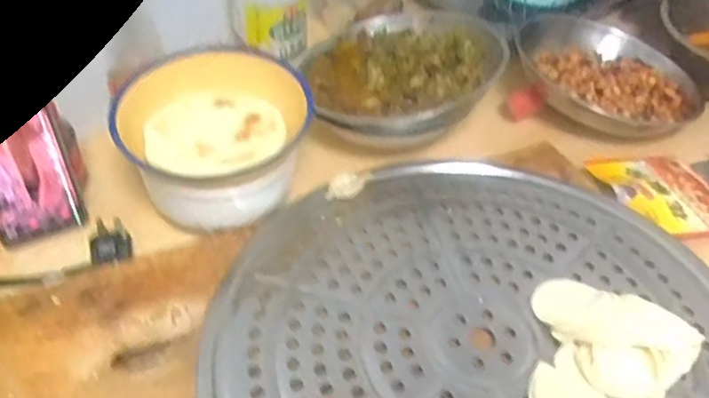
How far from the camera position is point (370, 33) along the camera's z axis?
795 mm

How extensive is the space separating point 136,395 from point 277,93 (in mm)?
293

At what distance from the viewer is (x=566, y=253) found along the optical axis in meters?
0.576

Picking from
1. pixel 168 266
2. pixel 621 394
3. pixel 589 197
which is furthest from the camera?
pixel 589 197

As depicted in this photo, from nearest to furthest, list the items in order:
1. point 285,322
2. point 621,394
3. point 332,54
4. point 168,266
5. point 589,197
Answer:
point 621,394 → point 285,322 → point 168,266 → point 589,197 → point 332,54

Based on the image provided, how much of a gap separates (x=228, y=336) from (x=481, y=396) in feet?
0.643

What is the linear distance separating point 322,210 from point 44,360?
259 millimetres

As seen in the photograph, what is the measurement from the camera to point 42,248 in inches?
23.88

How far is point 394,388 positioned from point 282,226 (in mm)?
191

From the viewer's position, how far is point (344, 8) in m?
0.863

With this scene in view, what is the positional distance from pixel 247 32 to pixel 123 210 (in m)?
0.249

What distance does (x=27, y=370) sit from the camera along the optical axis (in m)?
0.490

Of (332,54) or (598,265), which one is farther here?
(332,54)

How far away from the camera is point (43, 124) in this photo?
55.9 cm

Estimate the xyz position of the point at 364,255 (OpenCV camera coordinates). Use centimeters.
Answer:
(0.9, 4.9, 56.9)

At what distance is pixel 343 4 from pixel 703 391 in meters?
0.611

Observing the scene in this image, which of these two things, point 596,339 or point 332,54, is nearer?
point 596,339

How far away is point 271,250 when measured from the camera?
0.575 metres

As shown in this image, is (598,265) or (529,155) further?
(529,155)

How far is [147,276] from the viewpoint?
0.559 m

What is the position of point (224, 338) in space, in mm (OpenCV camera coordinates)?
(-100, 108, 507)

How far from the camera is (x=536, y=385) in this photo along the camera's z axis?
475 mm

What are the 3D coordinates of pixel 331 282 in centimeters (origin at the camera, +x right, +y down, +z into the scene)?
(-1.9, 7.0, 54.8)
